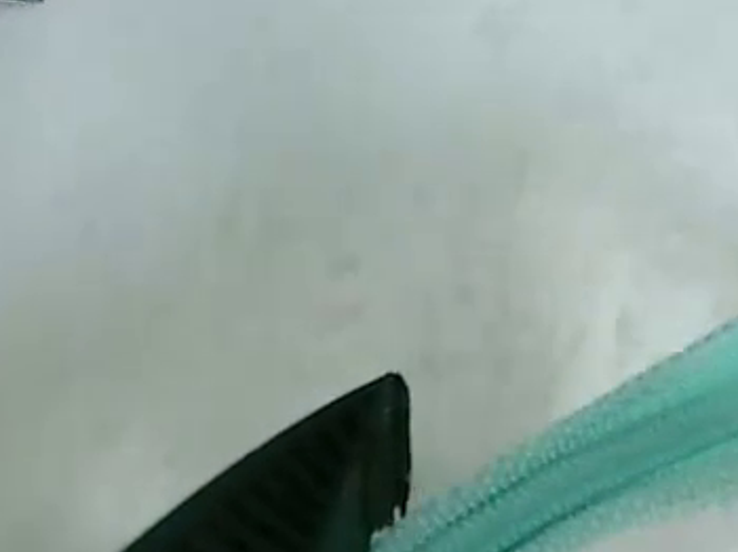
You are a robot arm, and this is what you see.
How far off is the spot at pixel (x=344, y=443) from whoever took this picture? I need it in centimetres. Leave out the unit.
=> 11
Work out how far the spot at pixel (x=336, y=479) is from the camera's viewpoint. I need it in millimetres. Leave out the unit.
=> 109
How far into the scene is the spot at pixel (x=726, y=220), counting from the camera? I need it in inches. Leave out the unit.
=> 13
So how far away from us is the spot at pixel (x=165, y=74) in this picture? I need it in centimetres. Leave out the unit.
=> 44
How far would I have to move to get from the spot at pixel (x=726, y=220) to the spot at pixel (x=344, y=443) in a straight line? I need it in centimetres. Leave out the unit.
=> 26
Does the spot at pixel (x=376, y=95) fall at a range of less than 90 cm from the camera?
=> yes
